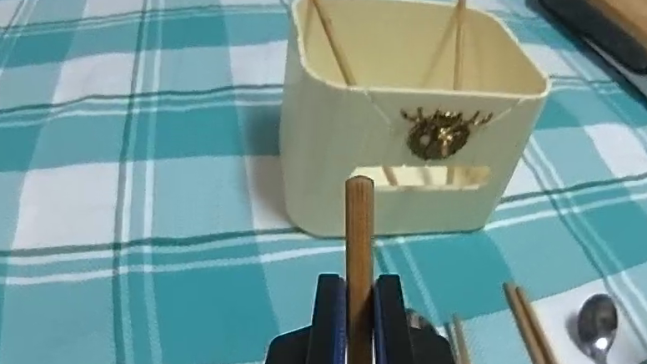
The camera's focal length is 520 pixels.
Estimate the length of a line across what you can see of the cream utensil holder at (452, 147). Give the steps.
Actual span ~ 17.5 cm
Edges: (407, 234), (422, 1)
Span in pixels = sqrt((422 - 407)**2 + (234 - 1)**2) = 233 px
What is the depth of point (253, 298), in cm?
30.2
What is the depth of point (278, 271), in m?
0.32
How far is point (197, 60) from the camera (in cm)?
48.7
